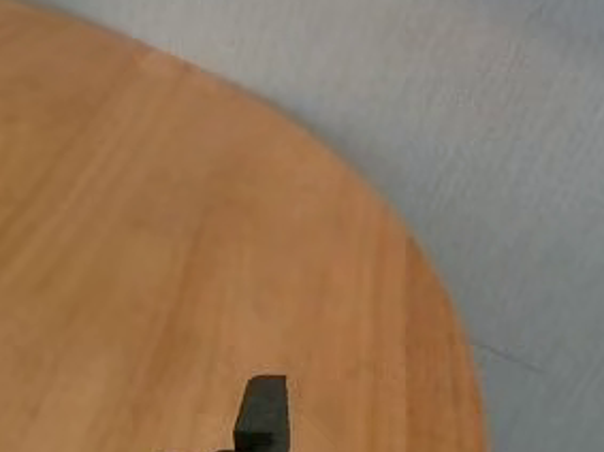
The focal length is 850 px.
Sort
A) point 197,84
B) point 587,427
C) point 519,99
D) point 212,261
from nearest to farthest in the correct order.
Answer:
point 212,261
point 519,99
point 197,84
point 587,427

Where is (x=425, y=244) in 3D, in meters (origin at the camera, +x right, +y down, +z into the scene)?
(0.090, 0.013, 0.602)

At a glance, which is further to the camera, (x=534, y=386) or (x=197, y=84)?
(x=534, y=386)

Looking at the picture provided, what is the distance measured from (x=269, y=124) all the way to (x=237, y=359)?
228mm

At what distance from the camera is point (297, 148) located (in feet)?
1.786

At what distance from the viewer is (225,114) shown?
0.556m

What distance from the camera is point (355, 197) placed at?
1.679 ft

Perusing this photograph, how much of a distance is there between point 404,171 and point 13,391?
0.325m

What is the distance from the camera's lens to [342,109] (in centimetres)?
57.9

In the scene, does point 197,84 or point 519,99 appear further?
point 197,84

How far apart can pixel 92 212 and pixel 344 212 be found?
0.467 feet

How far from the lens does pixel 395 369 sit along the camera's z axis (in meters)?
0.392

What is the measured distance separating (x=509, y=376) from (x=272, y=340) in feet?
0.977

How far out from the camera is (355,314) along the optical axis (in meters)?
0.419

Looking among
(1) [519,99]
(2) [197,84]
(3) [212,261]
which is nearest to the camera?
(3) [212,261]

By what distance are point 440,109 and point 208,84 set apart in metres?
0.160

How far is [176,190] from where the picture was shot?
0.467 metres

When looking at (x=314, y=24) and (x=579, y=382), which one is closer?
(x=314, y=24)

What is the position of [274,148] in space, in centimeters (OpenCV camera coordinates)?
(-1.6, -4.9, 53.5)

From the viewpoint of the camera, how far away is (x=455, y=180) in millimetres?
571

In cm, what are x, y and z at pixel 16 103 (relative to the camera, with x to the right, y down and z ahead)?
(-16.1, -7.1, 49.9)

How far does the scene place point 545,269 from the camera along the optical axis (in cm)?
57.6

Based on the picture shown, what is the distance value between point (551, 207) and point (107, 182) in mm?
286
